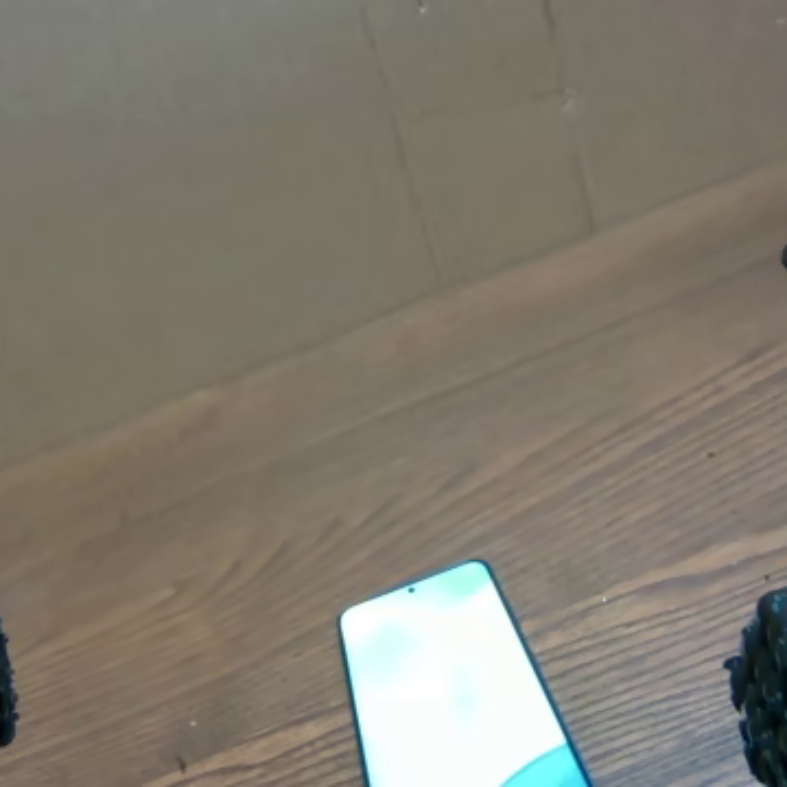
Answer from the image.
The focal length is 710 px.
The phone — how much sideways and how much up or down to line up?
1) 0.041 m right / 0.156 m down
2) 0.041 m right / 0.156 m up
3) 0.041 m left / 0.156 m down
4) 0.041 m left / 0.156 m up
Answer: 1
If we only count the gripper's forward direction, how far is the phone from the fingertips?
1) 0.114 m
2) 0.056 m
Answer: 1
